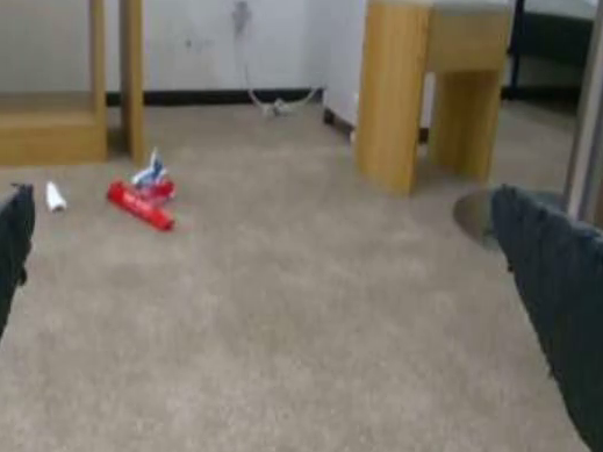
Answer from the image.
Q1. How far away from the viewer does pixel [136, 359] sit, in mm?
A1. 845

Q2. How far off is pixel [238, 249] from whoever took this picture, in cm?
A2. 120.6

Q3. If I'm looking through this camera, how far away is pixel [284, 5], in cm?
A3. 230.2

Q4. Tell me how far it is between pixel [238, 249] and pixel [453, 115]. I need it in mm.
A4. 869

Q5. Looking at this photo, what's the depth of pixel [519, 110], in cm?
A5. 270.8

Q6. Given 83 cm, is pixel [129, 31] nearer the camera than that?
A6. No.

